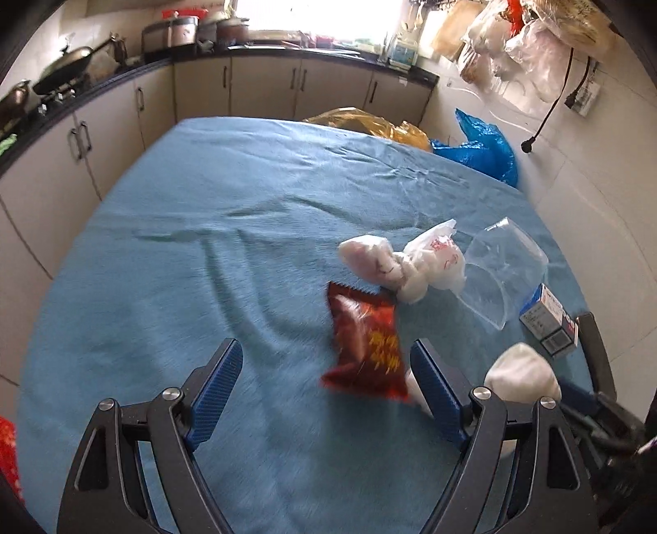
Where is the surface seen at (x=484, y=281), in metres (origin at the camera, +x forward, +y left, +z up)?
(0.220, -0.160, -0.008)

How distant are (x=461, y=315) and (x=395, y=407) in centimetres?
9.9

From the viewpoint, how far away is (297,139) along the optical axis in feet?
1.04

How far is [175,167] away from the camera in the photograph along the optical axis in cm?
23.5

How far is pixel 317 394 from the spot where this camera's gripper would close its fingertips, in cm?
3.6

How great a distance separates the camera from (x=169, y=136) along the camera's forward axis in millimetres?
280

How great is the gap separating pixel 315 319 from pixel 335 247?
67 millimetres

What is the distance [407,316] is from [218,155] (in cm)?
27.0

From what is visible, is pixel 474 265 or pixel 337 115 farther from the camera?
pixel 337 115

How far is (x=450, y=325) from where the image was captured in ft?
0.59

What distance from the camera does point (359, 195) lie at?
258 millimetres

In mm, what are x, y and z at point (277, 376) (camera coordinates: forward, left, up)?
(135, 28, -60)

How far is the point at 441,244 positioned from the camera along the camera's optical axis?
165 millimetres

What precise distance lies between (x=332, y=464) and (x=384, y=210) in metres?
0.23

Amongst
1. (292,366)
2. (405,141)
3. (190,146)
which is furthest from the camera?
(405,141)

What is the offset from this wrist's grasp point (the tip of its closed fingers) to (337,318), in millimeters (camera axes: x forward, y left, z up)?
(13, -7, 9)

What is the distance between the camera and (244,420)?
11.6 cm

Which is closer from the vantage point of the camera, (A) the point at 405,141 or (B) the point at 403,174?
(B) the point at 403,174

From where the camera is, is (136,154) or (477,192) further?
(136,154)

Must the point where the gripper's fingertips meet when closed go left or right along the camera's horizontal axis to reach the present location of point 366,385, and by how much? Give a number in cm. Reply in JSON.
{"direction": "right", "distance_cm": 2.1}

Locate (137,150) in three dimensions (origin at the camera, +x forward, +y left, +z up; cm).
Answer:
(84.6, 90.3, 58.6)

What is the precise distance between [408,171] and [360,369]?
11.50 inches

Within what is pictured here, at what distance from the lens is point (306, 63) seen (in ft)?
3.10

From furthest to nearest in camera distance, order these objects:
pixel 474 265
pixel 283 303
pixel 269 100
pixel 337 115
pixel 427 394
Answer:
1. pixel 269 100
2. pixel 337 115
3. pixel 474 265
4. pixel 283 303
5. pixel 427 394

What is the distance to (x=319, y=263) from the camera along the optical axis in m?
0.19

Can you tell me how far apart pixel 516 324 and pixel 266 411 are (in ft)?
0.78

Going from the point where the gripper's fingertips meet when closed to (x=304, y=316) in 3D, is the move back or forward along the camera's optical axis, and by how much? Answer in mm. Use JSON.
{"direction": "forward", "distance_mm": 32}
